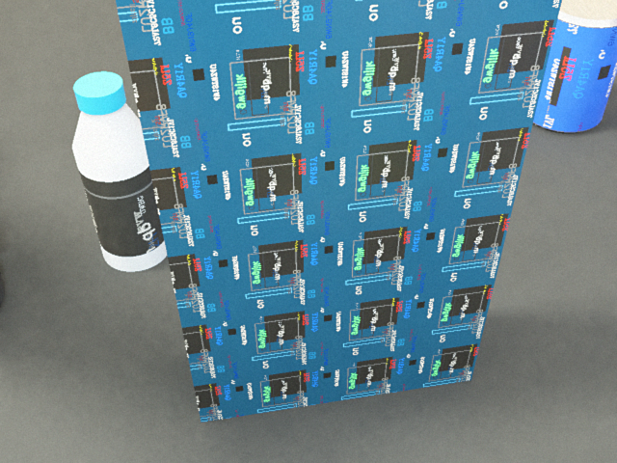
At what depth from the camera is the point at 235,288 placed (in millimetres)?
368

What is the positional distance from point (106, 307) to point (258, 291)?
0.183 metres

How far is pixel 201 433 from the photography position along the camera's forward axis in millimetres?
437

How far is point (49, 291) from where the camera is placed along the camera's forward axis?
1.714 feet

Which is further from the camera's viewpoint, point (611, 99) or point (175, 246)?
point (611, 99)

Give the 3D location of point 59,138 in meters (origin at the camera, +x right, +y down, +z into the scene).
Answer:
(-0.226, -0.084, 0.659)

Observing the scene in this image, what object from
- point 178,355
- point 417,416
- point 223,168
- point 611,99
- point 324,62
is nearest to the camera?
point 324,62

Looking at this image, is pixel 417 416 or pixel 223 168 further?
pixel 417 416

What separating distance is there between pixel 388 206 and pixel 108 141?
0.207 meters

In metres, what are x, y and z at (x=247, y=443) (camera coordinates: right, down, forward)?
(-0.036, 0.126, 0.432)

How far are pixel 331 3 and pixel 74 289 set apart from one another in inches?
13.09

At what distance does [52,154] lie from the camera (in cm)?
64.2

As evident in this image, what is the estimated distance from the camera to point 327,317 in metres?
0.396

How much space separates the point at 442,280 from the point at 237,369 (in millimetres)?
126

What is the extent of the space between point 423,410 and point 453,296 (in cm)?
8.7

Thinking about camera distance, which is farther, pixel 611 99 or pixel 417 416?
pixel 611 99

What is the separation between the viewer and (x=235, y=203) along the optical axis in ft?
1.082

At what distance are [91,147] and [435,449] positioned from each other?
0.929 feet

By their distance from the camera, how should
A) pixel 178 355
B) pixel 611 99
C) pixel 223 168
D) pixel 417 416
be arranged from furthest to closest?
pixel 611 99
pixel 178 355
pixel 417 416
pixel 223 168

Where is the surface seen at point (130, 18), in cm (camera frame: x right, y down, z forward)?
(-6.4, -7.7, 26.3)

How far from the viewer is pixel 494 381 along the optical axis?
0.462 m

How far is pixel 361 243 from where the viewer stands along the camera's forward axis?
361 mm

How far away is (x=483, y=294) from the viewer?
40.6 cm
